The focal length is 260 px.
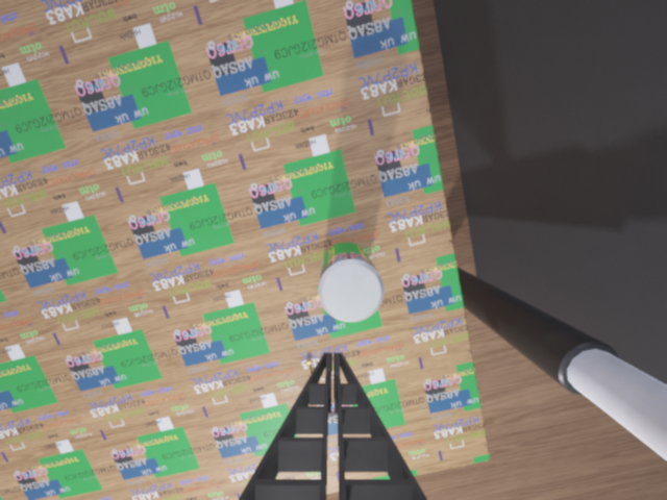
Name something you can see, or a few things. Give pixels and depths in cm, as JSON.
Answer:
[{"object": "can", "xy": [349, 283], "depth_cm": 25.2}]

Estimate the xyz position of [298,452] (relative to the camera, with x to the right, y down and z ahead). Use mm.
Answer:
(-12, 71, 90)

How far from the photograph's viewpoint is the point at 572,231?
1.899 ft

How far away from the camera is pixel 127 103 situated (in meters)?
0.335

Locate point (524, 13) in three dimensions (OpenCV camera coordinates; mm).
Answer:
(418, -518, 563)

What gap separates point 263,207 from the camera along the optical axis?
1.179 ft

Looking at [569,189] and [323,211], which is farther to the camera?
[569,189]

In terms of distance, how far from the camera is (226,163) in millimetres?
348

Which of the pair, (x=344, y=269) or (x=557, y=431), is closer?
(x=344, y=269)

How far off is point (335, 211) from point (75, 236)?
0.371m

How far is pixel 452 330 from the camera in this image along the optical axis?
39.3cm

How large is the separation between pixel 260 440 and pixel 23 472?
41.2 centimetres

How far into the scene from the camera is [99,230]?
36.5cm

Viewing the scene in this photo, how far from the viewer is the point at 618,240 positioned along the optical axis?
48.7 cm

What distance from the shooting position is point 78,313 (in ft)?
1.270

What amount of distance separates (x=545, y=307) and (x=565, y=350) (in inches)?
16.43

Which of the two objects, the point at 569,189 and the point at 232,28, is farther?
the point at 569,189

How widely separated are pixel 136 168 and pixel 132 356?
285mm
